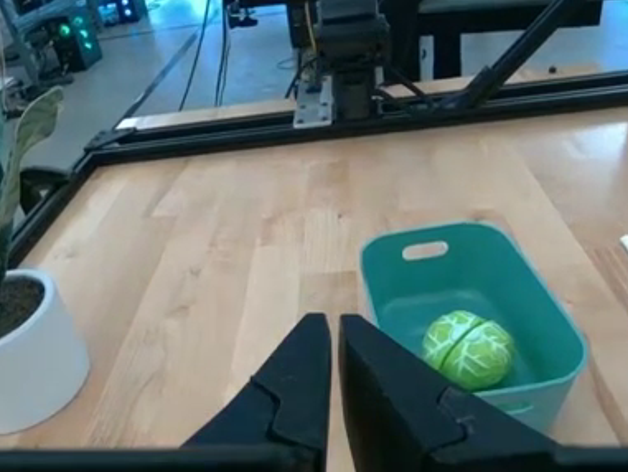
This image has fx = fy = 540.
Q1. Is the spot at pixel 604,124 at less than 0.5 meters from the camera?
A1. No.

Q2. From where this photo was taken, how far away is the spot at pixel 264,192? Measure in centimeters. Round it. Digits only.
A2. 61

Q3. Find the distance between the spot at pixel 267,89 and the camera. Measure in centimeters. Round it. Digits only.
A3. 316

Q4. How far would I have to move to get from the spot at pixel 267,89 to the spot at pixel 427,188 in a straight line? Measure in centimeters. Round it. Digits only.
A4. 275

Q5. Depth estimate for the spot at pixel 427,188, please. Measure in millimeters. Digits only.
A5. 563

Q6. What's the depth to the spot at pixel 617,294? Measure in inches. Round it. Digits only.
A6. 16

